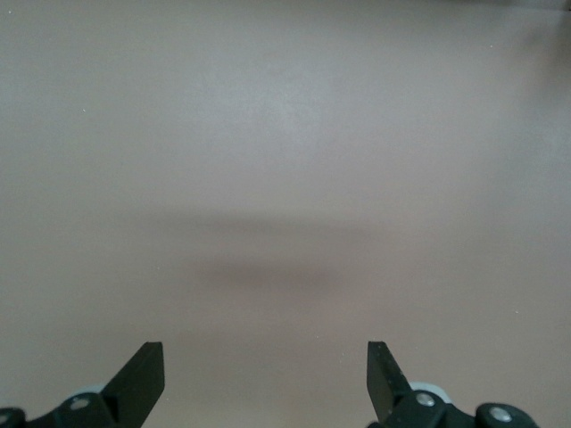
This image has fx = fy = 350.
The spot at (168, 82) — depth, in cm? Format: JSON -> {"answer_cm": 55.2}
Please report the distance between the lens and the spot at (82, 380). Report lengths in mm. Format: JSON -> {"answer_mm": 637}
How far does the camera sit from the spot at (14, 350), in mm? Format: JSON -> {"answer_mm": 621}
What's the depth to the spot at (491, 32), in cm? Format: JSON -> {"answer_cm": 55.8}
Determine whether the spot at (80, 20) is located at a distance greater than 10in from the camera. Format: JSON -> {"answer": true}
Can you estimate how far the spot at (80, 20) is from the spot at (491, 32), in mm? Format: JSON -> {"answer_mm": 652}
